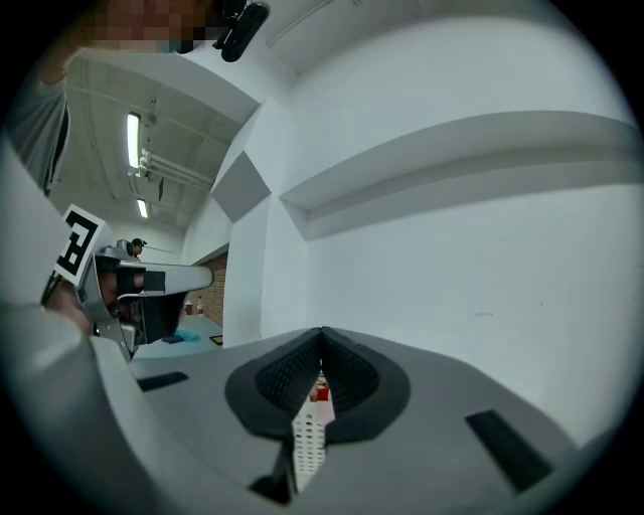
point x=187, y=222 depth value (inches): 144.9
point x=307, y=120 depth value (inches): 22.0
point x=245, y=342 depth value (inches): 18.9
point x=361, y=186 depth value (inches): 19.7
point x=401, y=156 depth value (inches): 13.8
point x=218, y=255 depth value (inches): 55.6
